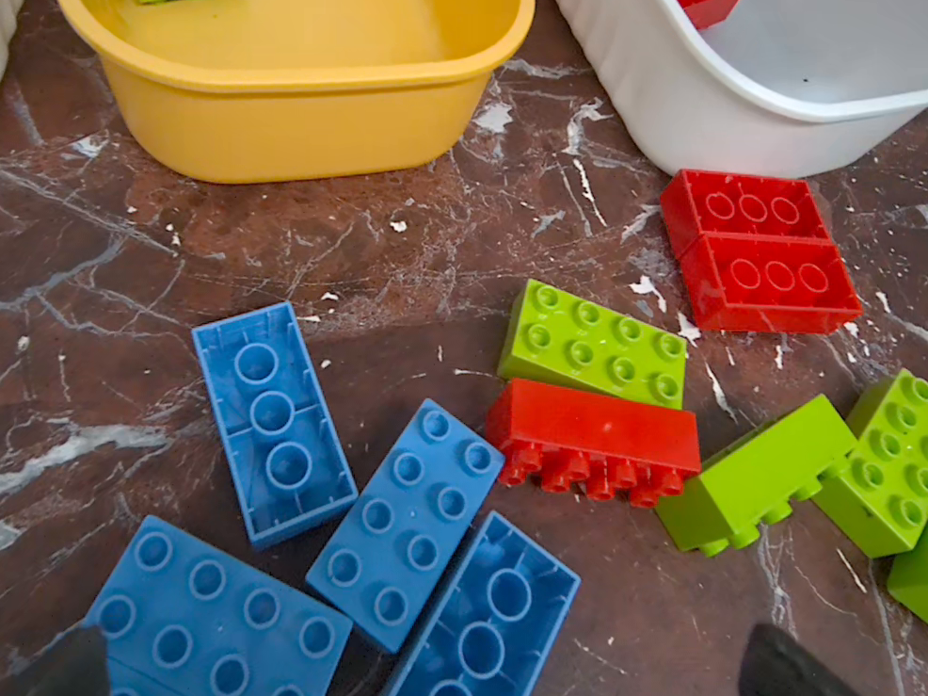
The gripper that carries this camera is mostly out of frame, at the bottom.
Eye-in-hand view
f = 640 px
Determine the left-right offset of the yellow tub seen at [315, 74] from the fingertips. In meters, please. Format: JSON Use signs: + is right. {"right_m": -0.031}
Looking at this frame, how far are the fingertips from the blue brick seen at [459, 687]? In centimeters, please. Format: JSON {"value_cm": 8.7}
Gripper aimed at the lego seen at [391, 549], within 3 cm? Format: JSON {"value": false}
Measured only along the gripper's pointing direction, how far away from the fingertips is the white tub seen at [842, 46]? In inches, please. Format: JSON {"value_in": 11.9}
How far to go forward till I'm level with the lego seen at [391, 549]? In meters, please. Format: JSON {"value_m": 0.074}
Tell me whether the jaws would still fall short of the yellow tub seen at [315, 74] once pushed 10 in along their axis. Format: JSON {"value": false}
